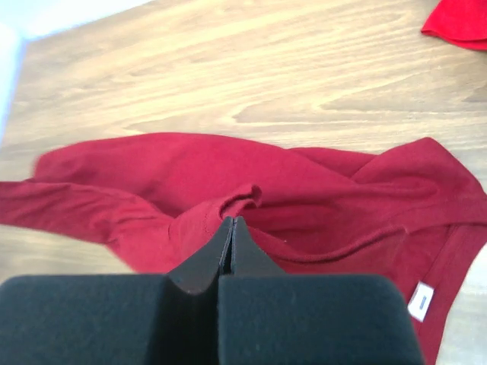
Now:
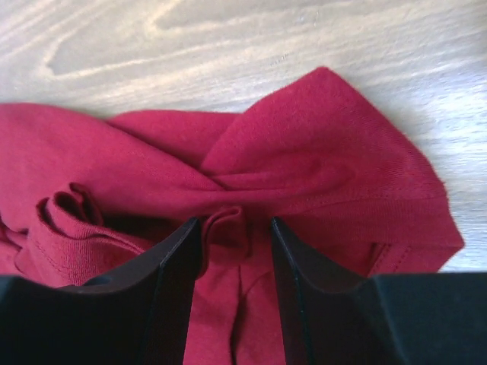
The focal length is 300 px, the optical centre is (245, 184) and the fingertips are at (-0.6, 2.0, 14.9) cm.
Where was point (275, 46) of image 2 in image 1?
[394, 126]
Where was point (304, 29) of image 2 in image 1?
[411, 121]
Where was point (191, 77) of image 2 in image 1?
[339, 135]
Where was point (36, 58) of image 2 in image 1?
[224, 112]
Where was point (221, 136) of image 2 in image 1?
[365, 164]
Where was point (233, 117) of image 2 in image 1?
[373, 156]
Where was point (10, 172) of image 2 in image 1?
[205, 172]
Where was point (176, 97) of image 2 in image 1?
[328, 144]
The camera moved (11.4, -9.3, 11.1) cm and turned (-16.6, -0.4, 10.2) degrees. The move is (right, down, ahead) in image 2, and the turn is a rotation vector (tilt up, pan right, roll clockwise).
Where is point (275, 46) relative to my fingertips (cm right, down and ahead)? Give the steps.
Match in image 1: (394, 126)
Lens distortion: small
Without the rotation = (394, 126) rotated by (16.6, 0.4, -10.2) degrees = (392, -3)
Disparity in x = 392 − 275 = 117 px
Pixels from centre = 392 − 245 = 147 px
Depth = (focal length × move right − pixels from centre × move ahead) ÷ disparity = (300 × 11.4 − 147 × 11.1) ÷ 117 = (3420 − 1631.7) ÷ 117 = 1788.3 ÷ 117 = 15.3 cm
Right of the camera = (x − centre x) × depth ÷ focal length = (275 − 245) × 15.3 ÷ 300 = 1.5 cm
Down from the camera = (y − centre y) × depth ÷ focal length = (46 − 184) × 15.3 ÷ 300 = -7.0 cm
From the fingertips = (right, down, depth) − fingertips = (1.5, -7.0, 15.3) − (-0.6, 2.0, 14.9) = (2.1, -9.0, 0.4) cm
Between the fingers? no
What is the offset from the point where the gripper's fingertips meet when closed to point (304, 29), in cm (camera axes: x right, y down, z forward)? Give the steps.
Match in image 1: (411, 121)
Lens distortion: small
Without the rotation = (411, 121) rotated by (16.6, 0.4, -10.2) degrees = (412, -13)
Disparity in x = 412 − 304 = 108 px
Pixels from centre = 412 − 245 = 167 px
Depth = (focal length × move right − pixels from centre × move ahead) ÷ disparity = (300 × 11.4 − 167 × 11.1) ÷ 108 = (3420 − 1853.7) ÷ 108 = 1566.3 ÷ 108 = 14.5 cm
Right of the camera = (x − centre x) × depth ÷ focal length = (304 − 245) × 14.5 ÷ 300 = 2.9 cm
Down from the camera = (y − centre y) × depth ÷ focal length = (29 − 184) × 14.5 ÷ 300 = -7.5 cm
From the fingertips = (right, down, depth) − fingertips = (2.9, -7.5, 14.5) − (-0.6, 2.0, 14.9) = (3.5, -9.5, -0.4) cm
Between the fingers? no
